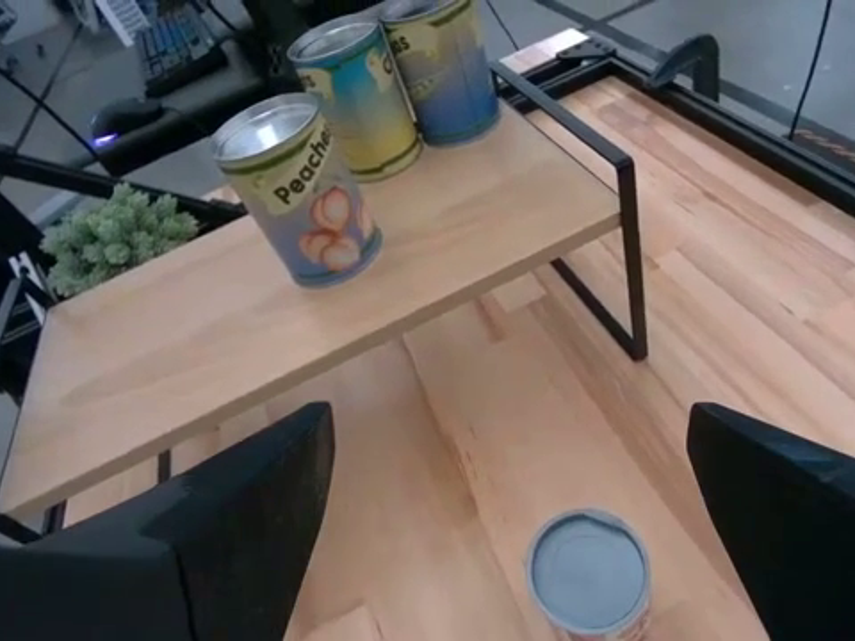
Seen from the wrist camera, the blue-lidded can at column 431, row 27 is offset from the fingertips by 3.3 cm left.
Seen from the wrist camera, the blue-grey-topped can at column 586, row 563 is offset from the fingertips by 5.4 cm right.
From the look of it, the blue-grey-topped can at column 586, row 563 is 30.7 cm from the camera.
The fingertips would come level with the blue-lidded can at column 431, row 27 after a forward move of 32.8 cm.
In the end effector frame, the vertical misalignment between the approach axis and the blue-lidded can at column 431, row 27 is 10.5 cm up.
